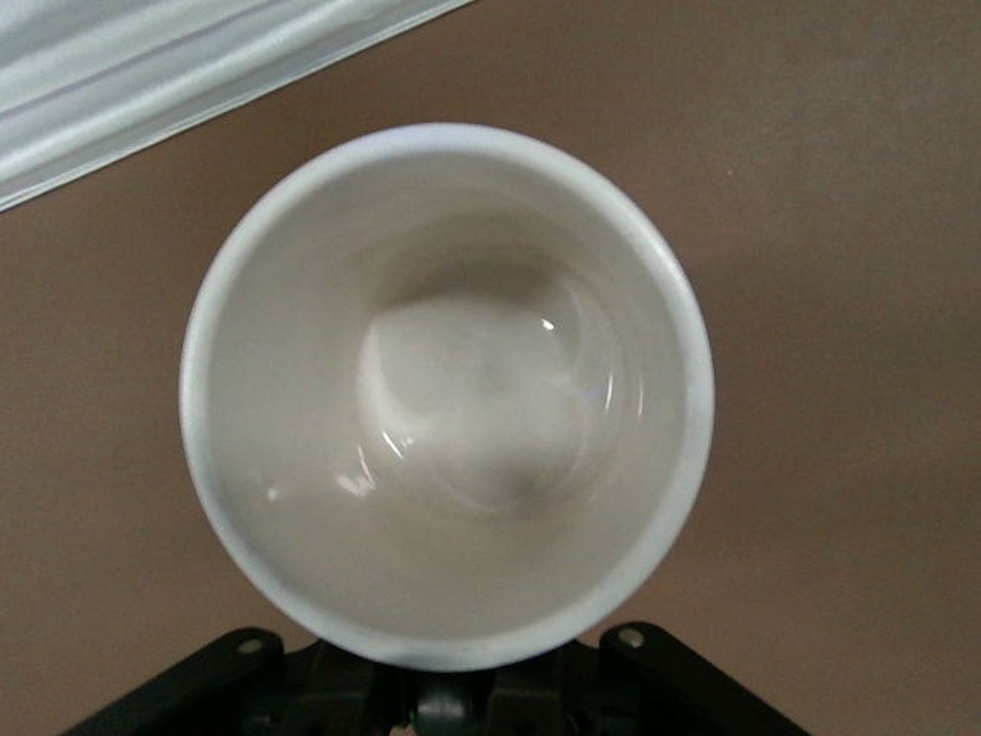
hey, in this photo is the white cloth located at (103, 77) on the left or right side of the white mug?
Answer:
Left.
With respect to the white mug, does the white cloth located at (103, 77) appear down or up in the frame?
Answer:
Up.
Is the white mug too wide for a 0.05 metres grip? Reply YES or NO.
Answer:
YES.
